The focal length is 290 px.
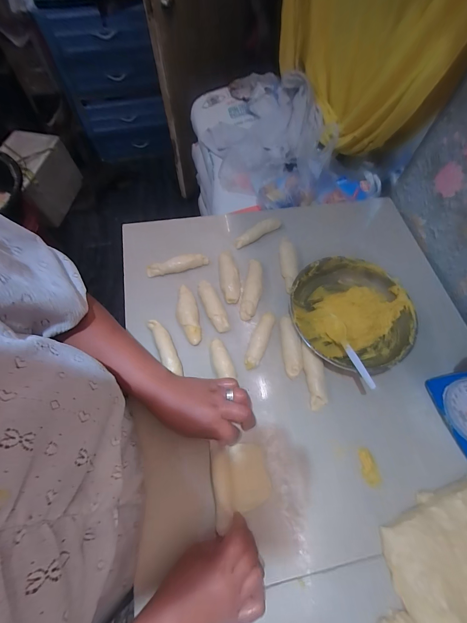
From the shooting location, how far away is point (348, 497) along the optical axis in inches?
15.05

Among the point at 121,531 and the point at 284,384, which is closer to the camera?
the point at 121,531

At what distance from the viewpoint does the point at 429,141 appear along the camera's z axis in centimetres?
51.8

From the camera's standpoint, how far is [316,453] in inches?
15.98

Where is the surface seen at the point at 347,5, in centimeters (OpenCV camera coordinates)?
(25.1, -67.3, 62.7)

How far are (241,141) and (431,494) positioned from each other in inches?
34.49

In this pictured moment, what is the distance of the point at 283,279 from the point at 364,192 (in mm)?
318

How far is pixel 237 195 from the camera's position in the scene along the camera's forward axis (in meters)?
0.78

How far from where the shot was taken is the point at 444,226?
1.747ft

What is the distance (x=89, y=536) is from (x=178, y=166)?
1.77m

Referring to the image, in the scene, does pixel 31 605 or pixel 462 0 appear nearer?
pixel 31 605

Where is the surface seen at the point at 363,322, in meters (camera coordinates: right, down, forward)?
(0.214, 0.018, 0.470)

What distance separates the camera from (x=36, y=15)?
1.40 meters

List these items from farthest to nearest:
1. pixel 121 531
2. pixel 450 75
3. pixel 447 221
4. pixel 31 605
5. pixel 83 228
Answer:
pixel 83 228, pixel 447 221, pixel 450 75, pixel 121 531, pixel 31 605

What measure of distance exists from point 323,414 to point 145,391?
260 mm

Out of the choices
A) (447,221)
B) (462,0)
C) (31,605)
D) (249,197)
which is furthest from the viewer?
(249,197)

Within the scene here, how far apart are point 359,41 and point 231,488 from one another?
893 mm

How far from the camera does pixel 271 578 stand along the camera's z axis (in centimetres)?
34.5

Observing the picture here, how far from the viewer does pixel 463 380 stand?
406 millimetres

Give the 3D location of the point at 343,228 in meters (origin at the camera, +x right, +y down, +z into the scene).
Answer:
(0.238, -0.180, 0.620)

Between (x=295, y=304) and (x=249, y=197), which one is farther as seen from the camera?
(x=249, y=197)

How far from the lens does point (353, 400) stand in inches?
17.61

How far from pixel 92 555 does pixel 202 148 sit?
98.5 centimetres
